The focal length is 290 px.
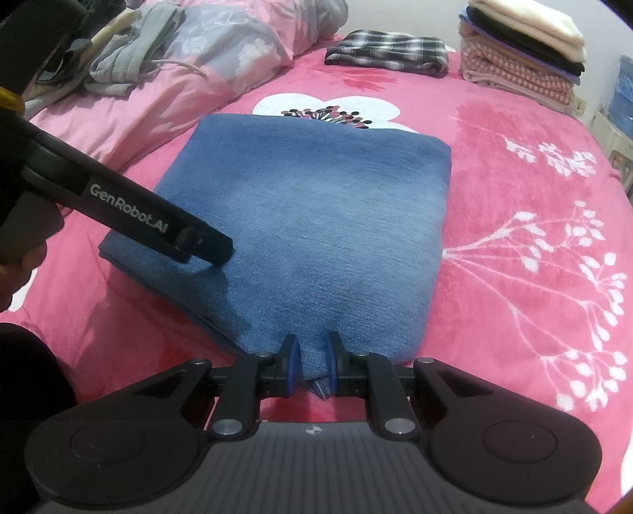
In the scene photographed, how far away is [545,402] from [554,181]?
0.23m

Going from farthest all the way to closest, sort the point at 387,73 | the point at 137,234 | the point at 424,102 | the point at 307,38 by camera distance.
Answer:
the point at 307,38
the point at 387,73
the point at 424,102
the point at 137,234

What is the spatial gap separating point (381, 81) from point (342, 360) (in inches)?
17.95

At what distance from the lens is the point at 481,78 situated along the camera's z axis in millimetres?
391

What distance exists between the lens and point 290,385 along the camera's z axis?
89mm

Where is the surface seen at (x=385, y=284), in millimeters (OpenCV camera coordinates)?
(41, 7, 164)

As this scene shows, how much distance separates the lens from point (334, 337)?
12.8cm

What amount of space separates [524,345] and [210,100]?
0.46 m

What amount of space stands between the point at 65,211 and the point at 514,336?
490mm

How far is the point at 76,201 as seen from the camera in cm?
7.7

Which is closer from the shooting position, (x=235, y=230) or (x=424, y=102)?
(x=235, y=230)

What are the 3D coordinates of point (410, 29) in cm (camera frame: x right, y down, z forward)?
(46.8, -116.1, 100.3)

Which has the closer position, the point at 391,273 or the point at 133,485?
the point at 133,485

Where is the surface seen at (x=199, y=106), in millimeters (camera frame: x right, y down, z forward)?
(-159, -233, 350)

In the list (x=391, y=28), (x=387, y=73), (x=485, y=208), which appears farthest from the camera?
(x=391, y=28)

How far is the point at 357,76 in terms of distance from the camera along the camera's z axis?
0.41 m

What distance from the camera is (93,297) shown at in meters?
0.21

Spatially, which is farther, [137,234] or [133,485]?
[137,234]

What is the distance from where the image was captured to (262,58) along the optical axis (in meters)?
0.38

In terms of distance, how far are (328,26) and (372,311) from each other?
2.275 ft

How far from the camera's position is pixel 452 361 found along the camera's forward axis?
15.3 cm

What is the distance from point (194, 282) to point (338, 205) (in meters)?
0.11

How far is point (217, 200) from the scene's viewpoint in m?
0.20
